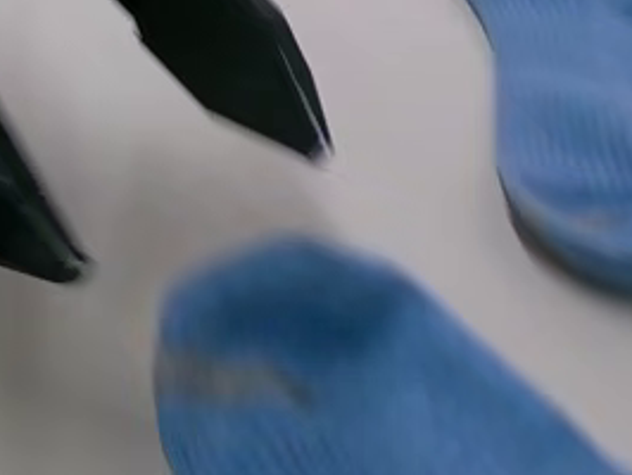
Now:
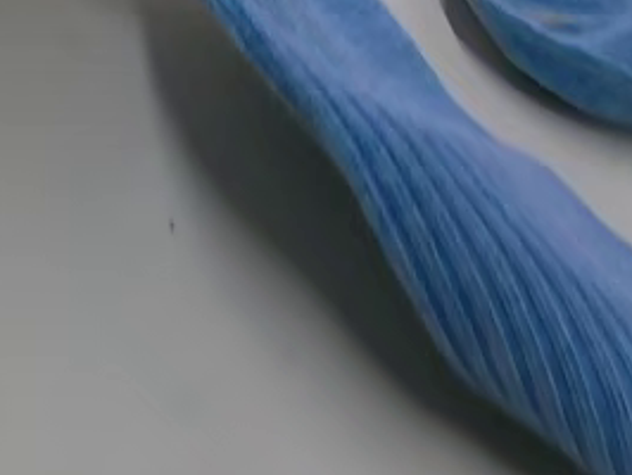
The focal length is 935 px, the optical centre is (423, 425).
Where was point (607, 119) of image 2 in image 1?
out of view
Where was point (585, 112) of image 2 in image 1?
out of view
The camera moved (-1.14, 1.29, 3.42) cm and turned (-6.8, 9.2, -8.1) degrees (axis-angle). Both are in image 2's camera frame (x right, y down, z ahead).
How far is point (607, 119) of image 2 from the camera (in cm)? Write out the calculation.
In image 1: out of view, so can't triangulate
Estimated depth ≈ 20.4 cm
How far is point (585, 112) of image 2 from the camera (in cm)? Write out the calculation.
In image 1: out of view, so can't triangulate
Estimated depth ≈ 20.4 cm
